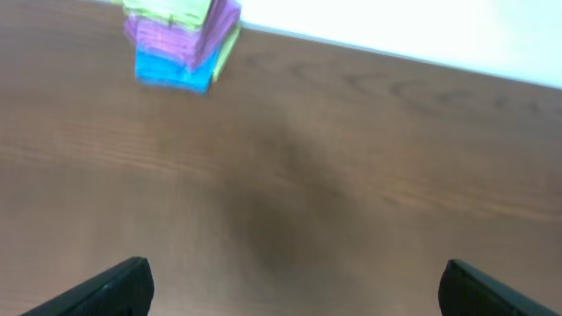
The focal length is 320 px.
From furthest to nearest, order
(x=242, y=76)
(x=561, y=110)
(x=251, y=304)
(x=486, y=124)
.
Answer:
(x=561, y=110) > (x=486, y=124) > (x=242, y=76) > (x=251, y=304)

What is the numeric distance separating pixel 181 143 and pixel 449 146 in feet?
1.52

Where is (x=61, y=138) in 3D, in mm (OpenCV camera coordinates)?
(-304, -27, 445)

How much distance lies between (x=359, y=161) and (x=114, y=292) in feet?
1.52

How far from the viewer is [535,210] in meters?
0.52

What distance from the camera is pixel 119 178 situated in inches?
16.95

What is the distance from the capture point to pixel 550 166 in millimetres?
581

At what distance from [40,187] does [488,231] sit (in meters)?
0.65

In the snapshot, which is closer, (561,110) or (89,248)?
(89,248)

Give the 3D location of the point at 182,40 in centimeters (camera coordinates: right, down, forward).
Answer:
(-13.9, -16.7, 45.3)

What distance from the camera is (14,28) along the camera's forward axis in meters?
0.53

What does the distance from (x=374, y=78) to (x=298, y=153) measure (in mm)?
247

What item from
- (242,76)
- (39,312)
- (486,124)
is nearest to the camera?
(39,312)

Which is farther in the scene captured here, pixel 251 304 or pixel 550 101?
pixel 550 101

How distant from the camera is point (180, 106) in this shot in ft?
1.66

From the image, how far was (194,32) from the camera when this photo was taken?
1.480 ft

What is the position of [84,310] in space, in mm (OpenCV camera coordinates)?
(-42, 33, 68)

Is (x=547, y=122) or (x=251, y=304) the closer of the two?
(x=251, y=304)

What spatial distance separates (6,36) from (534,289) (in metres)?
0.91

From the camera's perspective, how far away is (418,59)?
0.67 metres

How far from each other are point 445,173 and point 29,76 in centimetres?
68.0

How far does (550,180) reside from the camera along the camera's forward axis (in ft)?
1.85

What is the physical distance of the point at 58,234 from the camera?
0.38 metres
